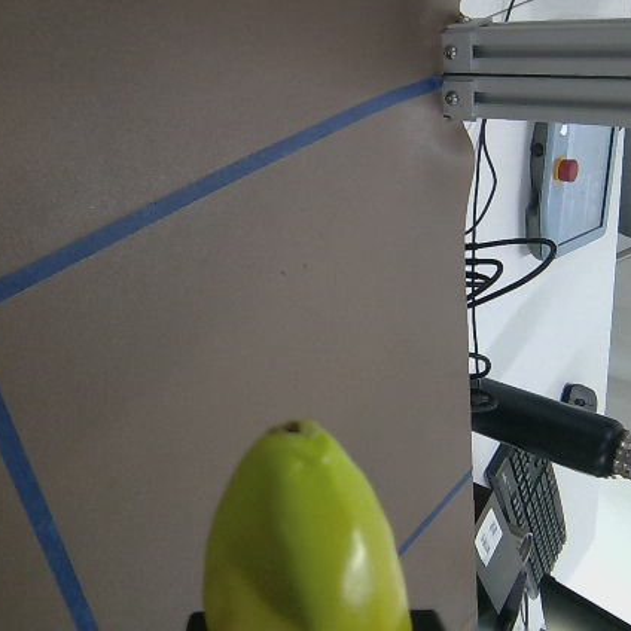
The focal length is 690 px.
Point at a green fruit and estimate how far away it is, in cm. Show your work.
Position in the image: (299, 552)
Edge pixels: (213, 526), (389, 526)
Span in the image = 389 − 213 = 176 px
Real span ≈ 3.9 cm
Depth = focal length × real span / span in the image = 690 × 3.9 / 176 = 15.3 cm
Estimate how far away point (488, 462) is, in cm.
99.4
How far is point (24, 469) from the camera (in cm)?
32.1
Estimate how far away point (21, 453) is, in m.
0.318
